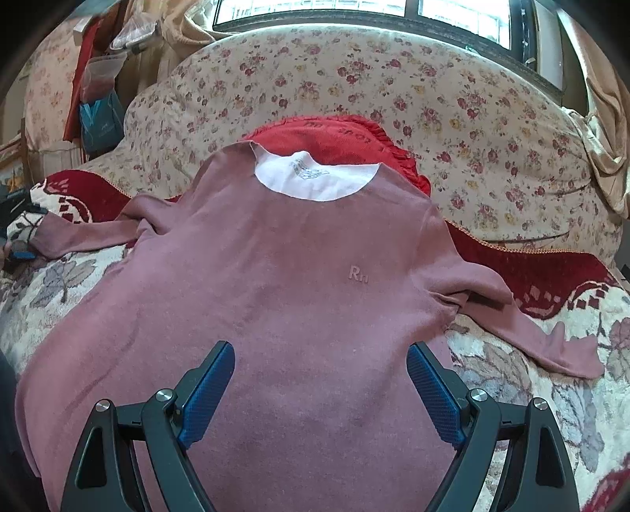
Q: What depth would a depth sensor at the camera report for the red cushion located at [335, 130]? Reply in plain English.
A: Roughly 32.4 centimetres.
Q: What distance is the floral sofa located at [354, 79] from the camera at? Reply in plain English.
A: Maybe 37.5 centimetres.
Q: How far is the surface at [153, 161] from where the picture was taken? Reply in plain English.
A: That's 48.6 centimetres.
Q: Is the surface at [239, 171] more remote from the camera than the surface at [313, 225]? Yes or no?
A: yes
